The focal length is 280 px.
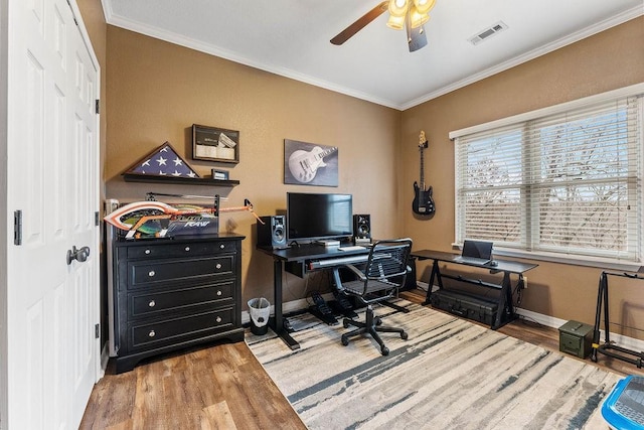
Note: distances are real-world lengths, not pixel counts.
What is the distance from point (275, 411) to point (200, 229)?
158cm

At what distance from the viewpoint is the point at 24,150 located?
83 cm

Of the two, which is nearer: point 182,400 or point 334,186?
point 182,400

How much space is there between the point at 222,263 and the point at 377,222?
2.32 meters

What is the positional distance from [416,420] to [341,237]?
1.95 meters

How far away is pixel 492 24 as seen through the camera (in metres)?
2.35

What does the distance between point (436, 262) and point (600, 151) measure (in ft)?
6.04

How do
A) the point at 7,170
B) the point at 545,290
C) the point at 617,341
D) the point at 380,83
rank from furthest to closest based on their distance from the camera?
the point at 380,83 > the point at 545,290 > the point at 617,341 > the point at 7,170

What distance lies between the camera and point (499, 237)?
3139 millimetres

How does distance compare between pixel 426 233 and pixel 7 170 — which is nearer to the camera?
pixel 7 170

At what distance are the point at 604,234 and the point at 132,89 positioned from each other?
4.27 metres

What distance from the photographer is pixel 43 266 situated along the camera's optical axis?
98cm

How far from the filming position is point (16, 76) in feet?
2.53

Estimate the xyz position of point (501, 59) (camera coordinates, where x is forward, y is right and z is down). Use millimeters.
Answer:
(2916, 1896, -1636)

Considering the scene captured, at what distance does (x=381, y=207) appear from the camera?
398cm

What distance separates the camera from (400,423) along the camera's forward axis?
1516mm

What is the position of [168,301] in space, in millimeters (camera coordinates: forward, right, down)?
(2084, -1158, 653)

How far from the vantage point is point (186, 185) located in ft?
8.43

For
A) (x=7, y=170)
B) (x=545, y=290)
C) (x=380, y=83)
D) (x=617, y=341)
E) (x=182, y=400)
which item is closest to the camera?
(x=7, y=170)

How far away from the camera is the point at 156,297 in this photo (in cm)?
204

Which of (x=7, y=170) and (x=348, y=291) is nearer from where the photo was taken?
(x=7, y=170)

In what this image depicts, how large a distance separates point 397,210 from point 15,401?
3.99 m

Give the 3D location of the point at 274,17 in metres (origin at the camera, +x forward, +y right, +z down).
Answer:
(2.25, -0.39, -1.61)
